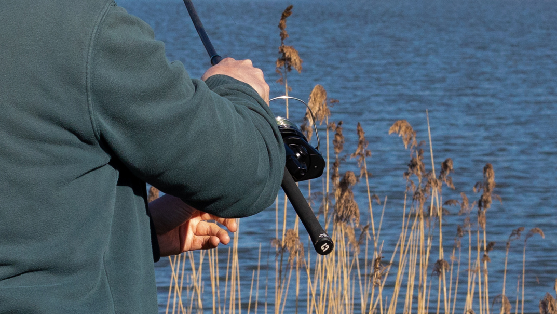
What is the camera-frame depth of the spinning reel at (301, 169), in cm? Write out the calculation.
Edge pixels: (314, 118), (329, 253)
Physical size across the view ≈ 17.2 cm
Size in pixels = √((329 − 314)² + (253 − 118)²) = 136 px
Focal length ≈ 2590 px
Distance = focal length × physical size / size in pixels = 2590 × 17.2 / 136 = 327.6 cm
